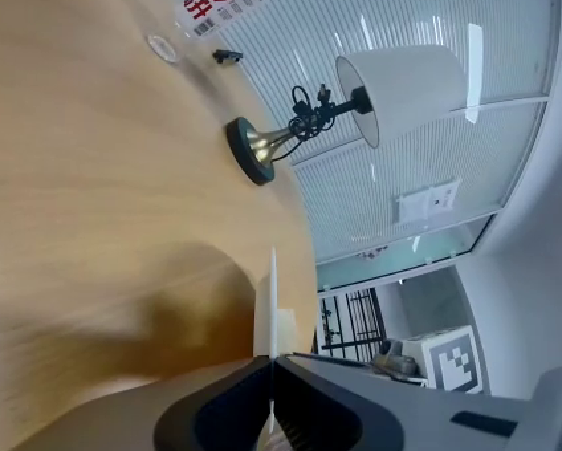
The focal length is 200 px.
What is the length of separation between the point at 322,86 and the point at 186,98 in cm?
21.0

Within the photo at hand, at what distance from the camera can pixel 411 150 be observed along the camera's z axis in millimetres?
1004

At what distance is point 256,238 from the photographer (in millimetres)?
295

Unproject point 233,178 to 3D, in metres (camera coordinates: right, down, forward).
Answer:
(-0.070, -0.072, 0.297)

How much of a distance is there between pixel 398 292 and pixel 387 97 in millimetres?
3182

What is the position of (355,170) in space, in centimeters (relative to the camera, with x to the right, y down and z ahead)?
(42.3, -31.8, 110.9)

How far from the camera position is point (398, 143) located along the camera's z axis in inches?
38.60

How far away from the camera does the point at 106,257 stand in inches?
3.88

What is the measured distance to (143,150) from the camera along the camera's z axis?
155 mm

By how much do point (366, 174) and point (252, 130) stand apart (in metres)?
0.96

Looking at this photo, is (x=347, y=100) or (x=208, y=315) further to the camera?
(x=347, y=100)

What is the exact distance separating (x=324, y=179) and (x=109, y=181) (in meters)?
1.13

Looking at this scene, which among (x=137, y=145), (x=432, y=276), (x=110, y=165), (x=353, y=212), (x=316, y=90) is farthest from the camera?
(x=432, y=276)

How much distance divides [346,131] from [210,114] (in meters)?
0.83

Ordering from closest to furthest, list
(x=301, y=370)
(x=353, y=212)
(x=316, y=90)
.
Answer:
(x=301, y=370) → (x=316, y=90) → (x=353, y=212)

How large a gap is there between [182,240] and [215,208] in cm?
7.2

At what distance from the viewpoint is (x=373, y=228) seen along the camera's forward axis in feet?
4.90

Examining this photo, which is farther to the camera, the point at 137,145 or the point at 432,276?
the point at 432,276

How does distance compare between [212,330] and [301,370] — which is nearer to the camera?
[301,370]

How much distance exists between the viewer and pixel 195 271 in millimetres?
165

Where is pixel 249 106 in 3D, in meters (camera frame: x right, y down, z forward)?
(-0.084, -0.338, 0.534)

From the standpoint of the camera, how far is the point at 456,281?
7.149 feet

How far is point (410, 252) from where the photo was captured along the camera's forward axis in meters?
2.02
